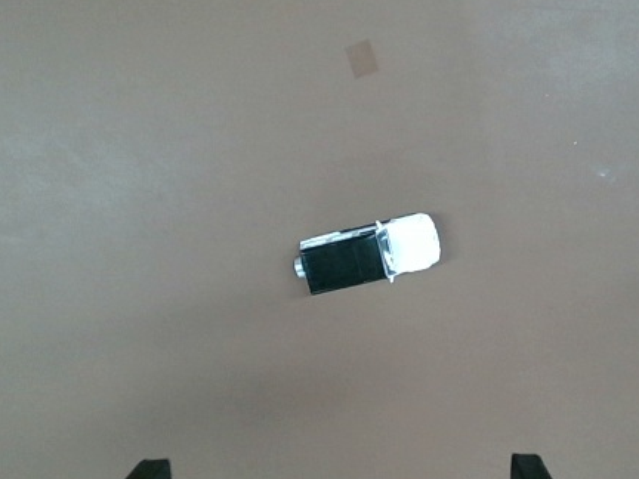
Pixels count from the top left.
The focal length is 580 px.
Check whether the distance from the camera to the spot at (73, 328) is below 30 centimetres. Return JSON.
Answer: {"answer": false}
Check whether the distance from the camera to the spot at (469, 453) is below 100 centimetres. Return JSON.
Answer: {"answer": true}
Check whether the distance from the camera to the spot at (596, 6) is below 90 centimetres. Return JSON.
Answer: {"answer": true}
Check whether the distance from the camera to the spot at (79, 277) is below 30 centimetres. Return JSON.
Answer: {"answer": false}
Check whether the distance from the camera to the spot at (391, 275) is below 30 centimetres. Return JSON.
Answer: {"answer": false}
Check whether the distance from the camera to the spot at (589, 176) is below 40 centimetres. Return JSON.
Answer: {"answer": false}
